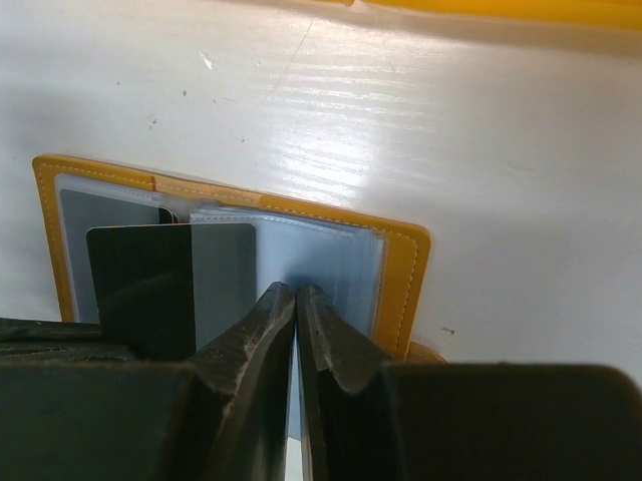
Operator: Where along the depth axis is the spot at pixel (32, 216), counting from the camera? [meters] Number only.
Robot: 0.193
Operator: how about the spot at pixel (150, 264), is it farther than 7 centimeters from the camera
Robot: yes
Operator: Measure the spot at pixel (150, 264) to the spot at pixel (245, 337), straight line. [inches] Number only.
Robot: 3.3
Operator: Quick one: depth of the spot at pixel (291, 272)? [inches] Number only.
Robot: 6.0
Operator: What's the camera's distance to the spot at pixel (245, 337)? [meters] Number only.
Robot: 0.094
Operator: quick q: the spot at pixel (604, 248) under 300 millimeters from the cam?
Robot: yes
